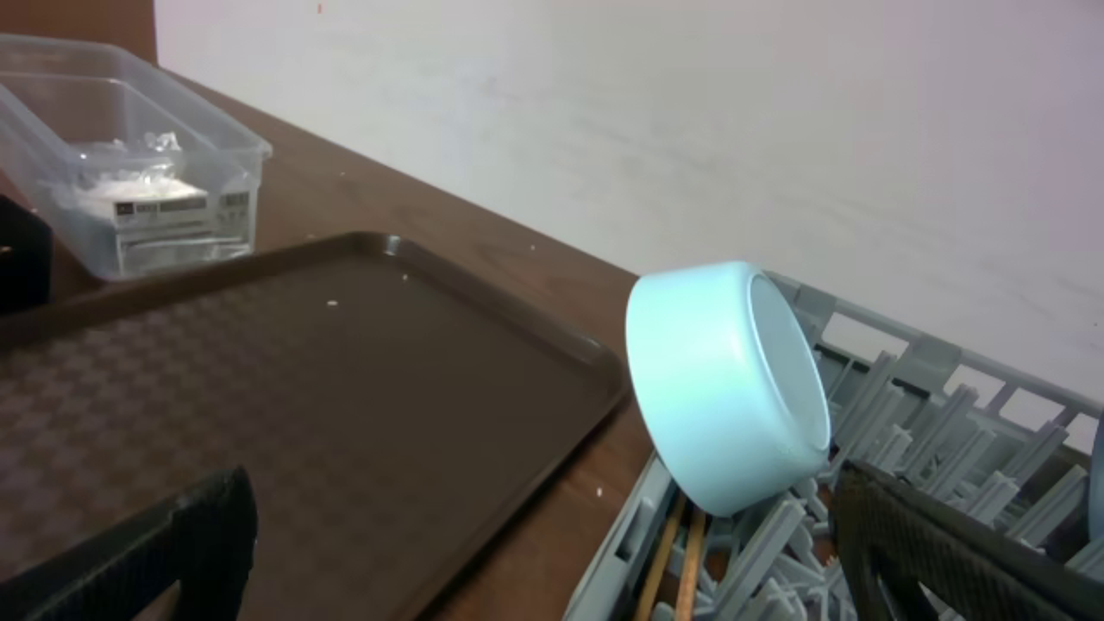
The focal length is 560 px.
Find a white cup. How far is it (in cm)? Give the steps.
Location: (721, 368)
Edge pixels: (685, 269), (767, 496)
Size in the image = √((767 − 685)² + (496 − 269)²) = 241 px
Real size ≈ 10.0 cm
Distance = focal length × real size ÷ size in the image = 560 × 10.0 ÷ 241 = 23.2 cm
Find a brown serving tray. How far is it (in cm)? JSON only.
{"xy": [328, 363], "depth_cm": 38.0}
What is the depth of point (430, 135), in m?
0.715
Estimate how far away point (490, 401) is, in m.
0.389
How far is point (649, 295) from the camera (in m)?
0.243
